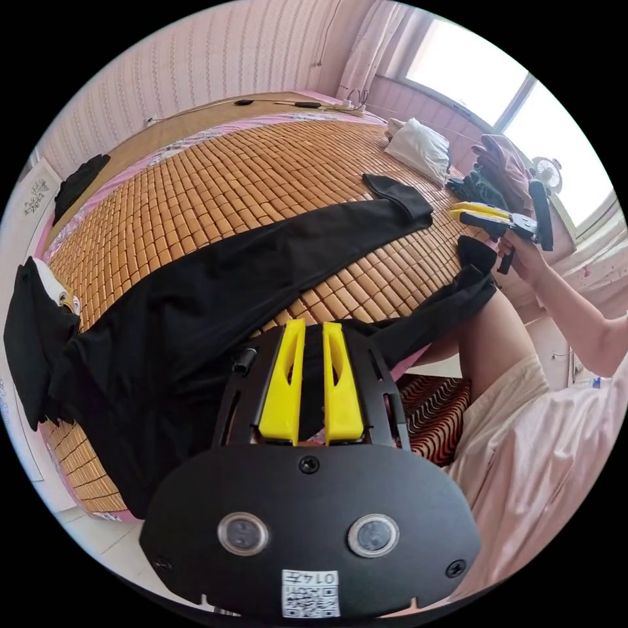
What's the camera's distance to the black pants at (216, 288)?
238 millimeters, roughly.
